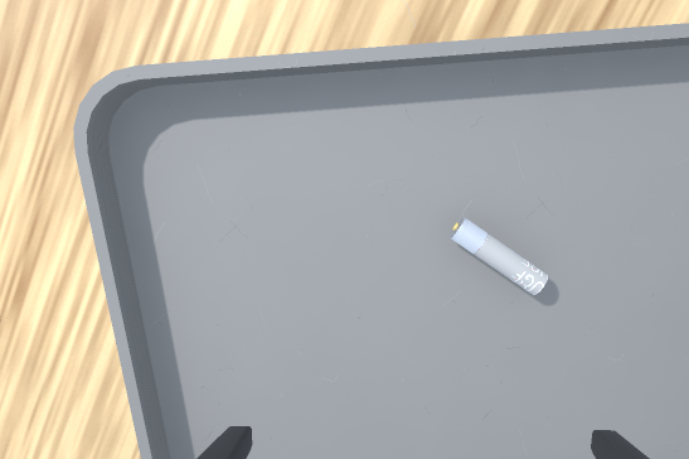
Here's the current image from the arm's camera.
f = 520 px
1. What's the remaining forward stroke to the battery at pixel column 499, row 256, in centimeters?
7.7 centimeters
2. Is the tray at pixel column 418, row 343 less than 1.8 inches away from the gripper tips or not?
Nope
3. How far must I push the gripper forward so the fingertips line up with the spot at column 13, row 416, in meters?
0.091 meters
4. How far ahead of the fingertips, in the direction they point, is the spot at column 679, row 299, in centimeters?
8.8 centimeters
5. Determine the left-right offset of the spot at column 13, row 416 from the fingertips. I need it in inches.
Left: 7.3 inches
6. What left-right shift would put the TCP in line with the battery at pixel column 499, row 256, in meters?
Right: 0.036 meters
